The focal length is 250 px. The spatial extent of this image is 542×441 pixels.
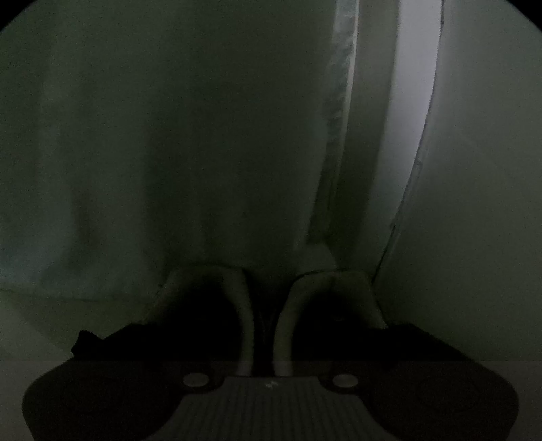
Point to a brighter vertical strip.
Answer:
[406,101]

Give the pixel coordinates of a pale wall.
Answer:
[474,203]

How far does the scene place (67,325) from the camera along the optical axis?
18.8cm

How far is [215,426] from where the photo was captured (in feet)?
0.13

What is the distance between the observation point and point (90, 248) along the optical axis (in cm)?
16.7

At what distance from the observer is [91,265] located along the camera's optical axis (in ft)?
0.59

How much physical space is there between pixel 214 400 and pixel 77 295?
0.26 meters

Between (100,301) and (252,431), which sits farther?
(100,301)

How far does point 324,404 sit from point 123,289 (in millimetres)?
214

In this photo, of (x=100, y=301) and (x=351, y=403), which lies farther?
(x=100, y=301)

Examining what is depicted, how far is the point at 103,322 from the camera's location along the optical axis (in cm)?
19.6

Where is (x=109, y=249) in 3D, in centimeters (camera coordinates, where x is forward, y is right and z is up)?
(16.8, -12.9, -0.2)

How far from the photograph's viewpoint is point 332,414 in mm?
45

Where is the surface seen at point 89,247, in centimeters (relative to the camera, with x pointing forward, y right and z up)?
(16.7, -15.1, -0.1)

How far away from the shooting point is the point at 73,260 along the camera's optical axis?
0.580 ft

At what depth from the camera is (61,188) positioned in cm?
12.2
